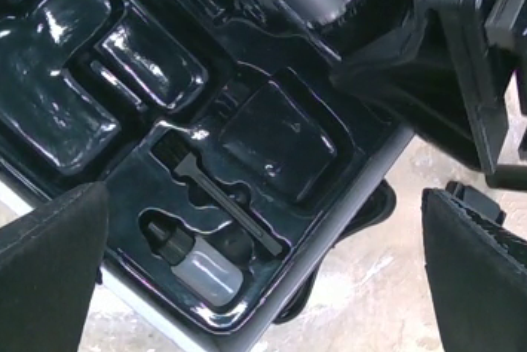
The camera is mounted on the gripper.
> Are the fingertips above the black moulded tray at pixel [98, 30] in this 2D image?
no
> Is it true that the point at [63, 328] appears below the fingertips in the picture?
yes
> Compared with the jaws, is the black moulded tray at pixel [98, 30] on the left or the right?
left
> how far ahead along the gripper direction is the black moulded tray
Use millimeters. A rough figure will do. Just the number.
144
